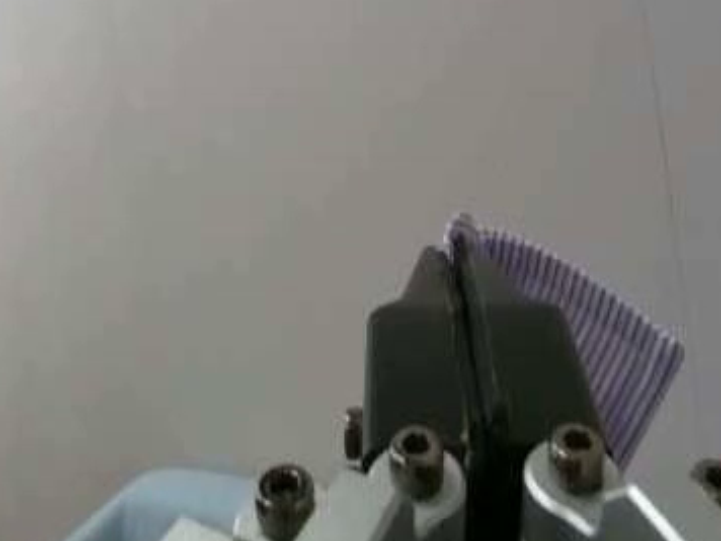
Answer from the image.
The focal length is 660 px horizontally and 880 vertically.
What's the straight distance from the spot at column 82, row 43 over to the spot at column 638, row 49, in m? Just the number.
1.36

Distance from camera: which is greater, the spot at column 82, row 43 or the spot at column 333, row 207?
spot at column 82, row 43

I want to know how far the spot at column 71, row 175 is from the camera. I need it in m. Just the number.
1.71

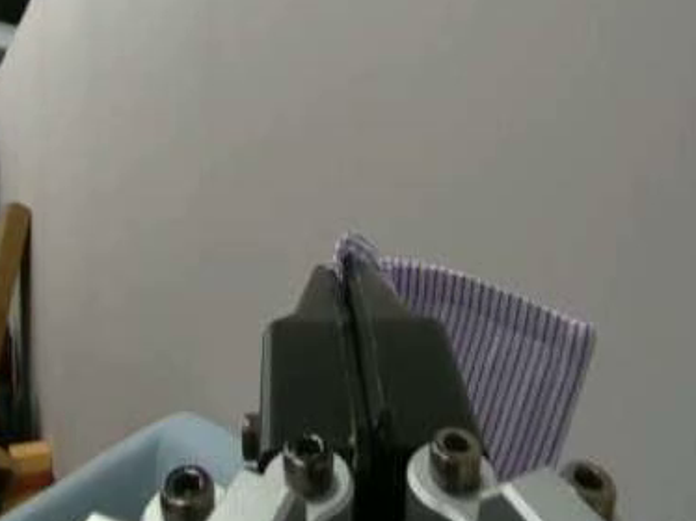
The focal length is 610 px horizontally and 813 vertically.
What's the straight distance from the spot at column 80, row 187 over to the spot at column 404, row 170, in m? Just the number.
1.92

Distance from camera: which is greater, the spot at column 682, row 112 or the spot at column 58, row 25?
spot at column 58, row 25

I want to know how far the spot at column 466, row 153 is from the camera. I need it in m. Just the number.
0.79

